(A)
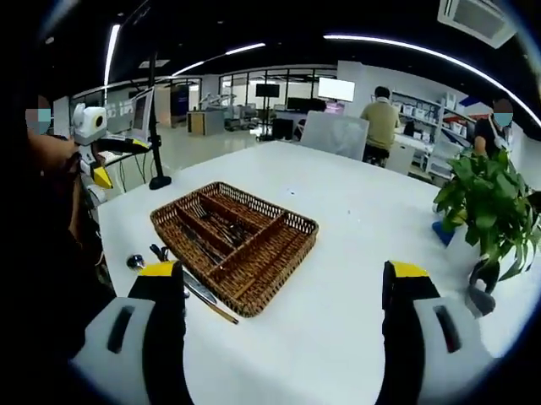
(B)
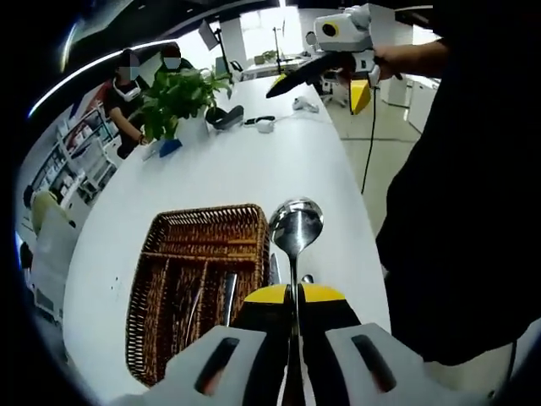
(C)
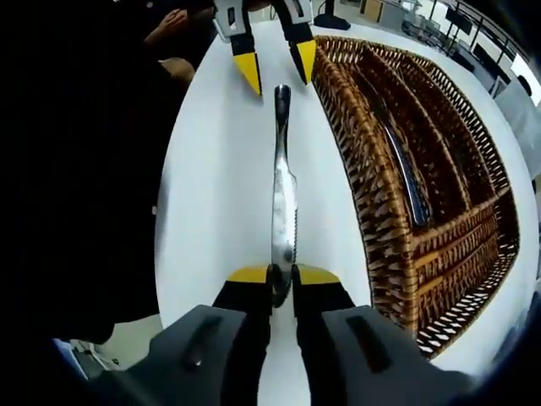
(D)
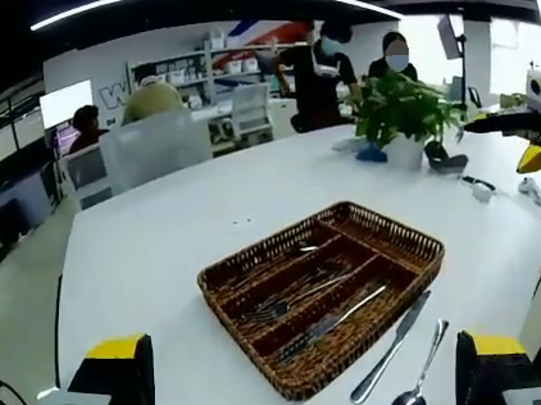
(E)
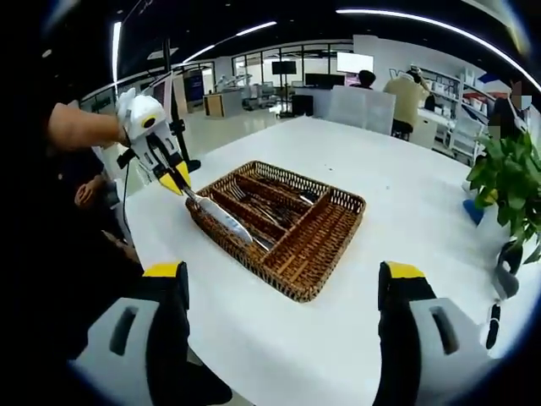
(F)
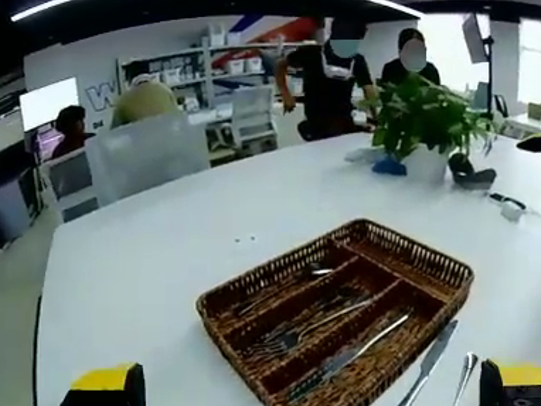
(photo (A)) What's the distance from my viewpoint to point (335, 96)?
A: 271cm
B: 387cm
A

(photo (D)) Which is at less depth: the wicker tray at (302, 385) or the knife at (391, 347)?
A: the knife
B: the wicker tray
B

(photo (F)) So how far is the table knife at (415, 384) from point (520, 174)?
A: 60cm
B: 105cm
B

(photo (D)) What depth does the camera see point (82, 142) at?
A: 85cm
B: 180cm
B

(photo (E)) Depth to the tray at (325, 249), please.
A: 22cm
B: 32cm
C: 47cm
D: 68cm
B

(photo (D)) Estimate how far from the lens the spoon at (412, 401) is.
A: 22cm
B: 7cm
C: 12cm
A

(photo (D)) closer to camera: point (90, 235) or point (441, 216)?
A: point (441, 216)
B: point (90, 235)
A

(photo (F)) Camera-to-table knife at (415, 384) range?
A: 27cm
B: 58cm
A

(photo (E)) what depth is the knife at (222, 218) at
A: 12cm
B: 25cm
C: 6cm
B

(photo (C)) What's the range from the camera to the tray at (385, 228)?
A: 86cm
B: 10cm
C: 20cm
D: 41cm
B

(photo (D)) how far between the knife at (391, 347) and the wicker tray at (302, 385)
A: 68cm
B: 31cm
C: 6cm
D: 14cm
D

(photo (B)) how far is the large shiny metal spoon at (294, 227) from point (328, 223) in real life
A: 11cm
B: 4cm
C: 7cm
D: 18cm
D

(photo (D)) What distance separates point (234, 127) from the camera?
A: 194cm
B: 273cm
B

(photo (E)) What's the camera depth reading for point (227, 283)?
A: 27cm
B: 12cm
A

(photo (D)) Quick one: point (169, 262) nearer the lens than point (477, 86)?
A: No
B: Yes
B

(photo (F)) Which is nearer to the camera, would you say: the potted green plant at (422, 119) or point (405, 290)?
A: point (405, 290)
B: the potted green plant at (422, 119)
A

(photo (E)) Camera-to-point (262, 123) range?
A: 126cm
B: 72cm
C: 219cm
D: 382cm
D

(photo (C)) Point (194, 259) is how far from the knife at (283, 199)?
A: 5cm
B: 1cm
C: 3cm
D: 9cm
D

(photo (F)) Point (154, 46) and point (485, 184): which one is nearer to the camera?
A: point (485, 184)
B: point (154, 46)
A

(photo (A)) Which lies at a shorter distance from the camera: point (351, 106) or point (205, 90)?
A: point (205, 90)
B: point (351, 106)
B

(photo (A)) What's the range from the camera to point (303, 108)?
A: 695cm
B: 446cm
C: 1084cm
B

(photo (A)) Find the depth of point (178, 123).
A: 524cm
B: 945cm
A

